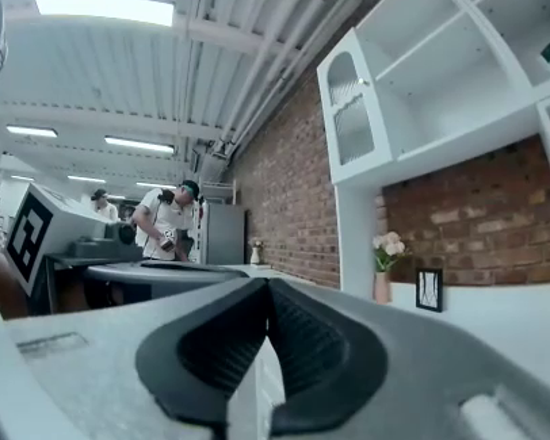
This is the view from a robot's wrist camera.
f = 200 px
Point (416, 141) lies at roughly 65.5 centimetres from the camera.
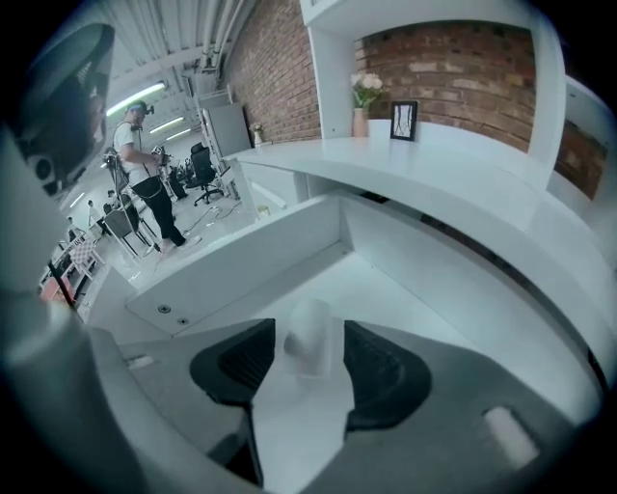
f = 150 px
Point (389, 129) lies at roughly 47.2 centimetres from the camera.
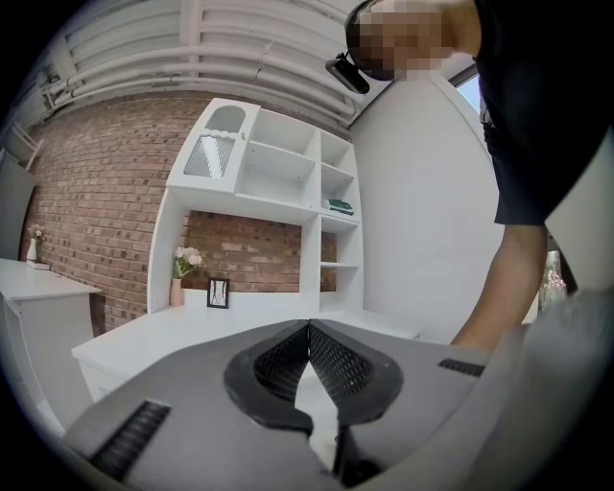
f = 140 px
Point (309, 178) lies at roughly 85.3 centimetres from the camera.
